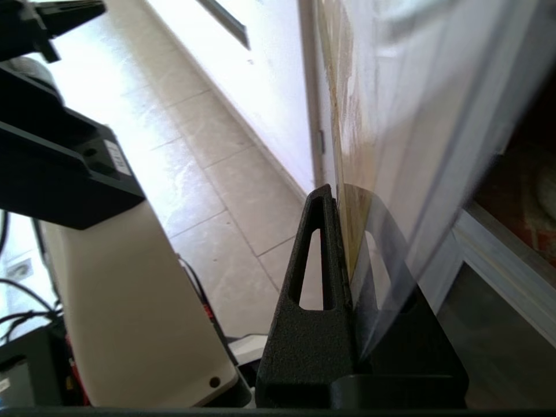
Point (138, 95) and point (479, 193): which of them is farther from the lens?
point (138, 95)
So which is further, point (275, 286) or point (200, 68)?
point (200, 68)
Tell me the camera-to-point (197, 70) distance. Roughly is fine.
roughly 2.5 m
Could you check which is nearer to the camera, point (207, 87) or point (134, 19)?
point (207, 87)
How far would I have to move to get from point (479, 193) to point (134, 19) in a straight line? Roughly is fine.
roughly 3.4 m
